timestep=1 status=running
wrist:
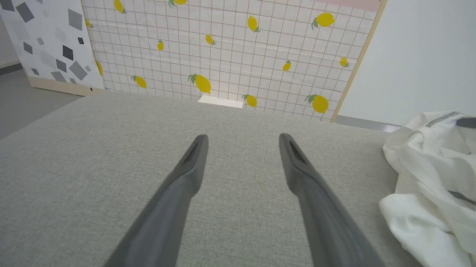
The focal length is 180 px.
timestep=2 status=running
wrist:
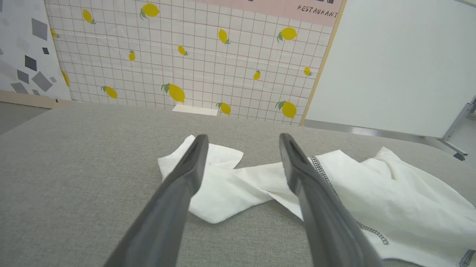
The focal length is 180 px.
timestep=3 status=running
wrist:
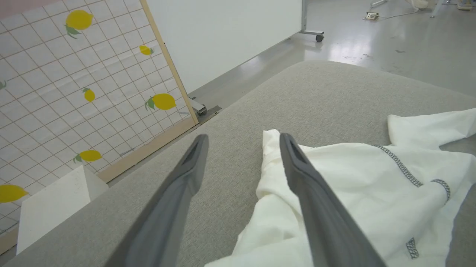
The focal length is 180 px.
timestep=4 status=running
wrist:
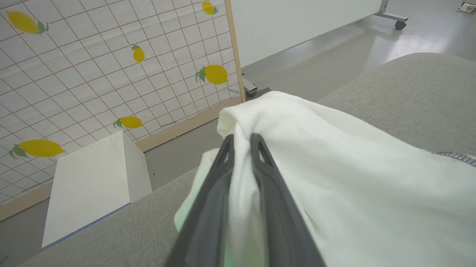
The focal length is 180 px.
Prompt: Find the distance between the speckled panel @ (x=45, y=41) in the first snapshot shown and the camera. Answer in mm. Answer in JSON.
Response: {"result_mm": 916}

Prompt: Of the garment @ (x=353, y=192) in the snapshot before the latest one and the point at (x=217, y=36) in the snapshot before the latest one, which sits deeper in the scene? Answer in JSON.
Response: {"result": "point at (x=217, y=36) in the snapshot before the latest one"}

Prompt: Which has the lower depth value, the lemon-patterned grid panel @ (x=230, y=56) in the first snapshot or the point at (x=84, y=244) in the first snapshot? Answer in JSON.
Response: {"result": "point at (x=84, y=244) in the first snapshot"}

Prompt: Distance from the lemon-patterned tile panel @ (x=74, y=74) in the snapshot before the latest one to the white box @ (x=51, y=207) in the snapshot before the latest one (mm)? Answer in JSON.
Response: {"result_mm": 431}

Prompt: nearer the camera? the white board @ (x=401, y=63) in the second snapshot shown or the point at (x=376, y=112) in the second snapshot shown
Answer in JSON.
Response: {"result": "white board @ (x=401, y=63) in the second snapshot shown"}

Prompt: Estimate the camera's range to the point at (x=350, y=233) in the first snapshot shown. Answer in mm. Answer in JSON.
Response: {"result_mm": 63}

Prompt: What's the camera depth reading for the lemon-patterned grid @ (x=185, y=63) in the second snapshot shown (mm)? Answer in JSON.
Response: {"result_mm": 876}

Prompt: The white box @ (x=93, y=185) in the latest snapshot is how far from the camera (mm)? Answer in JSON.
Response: {"result_mm": 497}

